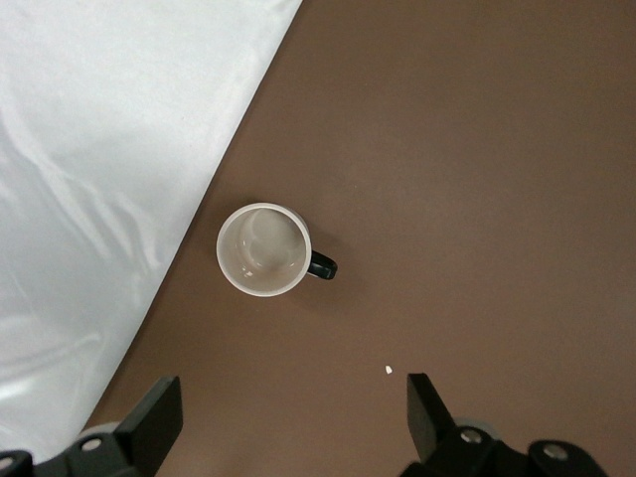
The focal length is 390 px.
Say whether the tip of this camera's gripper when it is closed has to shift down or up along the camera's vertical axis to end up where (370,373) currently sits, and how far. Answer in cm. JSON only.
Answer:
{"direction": "down", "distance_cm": 11.0}

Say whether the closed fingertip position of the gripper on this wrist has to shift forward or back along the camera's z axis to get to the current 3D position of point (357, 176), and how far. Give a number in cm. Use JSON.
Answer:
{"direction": "forward", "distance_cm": 29.5}

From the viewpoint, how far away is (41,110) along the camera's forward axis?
45.2 cm

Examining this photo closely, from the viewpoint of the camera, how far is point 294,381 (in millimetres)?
491

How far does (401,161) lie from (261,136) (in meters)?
0.168

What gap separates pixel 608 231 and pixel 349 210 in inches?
12.43

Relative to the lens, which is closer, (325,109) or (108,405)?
(325,109)

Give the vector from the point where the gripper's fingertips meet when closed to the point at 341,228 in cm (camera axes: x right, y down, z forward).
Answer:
(3.6, -7.4, 30.3)

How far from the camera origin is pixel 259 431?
0.500m

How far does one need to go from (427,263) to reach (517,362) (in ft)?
0.567

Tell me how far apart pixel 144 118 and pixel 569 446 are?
0.488 metres

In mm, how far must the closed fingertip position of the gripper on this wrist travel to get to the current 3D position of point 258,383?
358

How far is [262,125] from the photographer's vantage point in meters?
0.453

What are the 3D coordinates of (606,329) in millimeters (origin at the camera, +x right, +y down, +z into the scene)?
(358, 112, 476)

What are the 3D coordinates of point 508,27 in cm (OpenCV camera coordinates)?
(21.5, -24.4, 43.6)

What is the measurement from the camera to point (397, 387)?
0.490m

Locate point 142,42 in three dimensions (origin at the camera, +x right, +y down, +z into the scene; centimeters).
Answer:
(-20.6, -22.9, 44.1)

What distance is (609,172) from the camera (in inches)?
17.84

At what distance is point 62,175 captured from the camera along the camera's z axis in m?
0.461

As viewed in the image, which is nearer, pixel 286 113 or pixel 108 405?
pixel 286 113

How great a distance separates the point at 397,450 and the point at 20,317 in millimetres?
515

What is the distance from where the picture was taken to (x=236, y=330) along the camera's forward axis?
0.484 m

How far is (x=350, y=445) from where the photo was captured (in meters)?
0.501

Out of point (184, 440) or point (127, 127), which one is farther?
point (184, 440)

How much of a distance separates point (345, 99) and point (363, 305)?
248mm
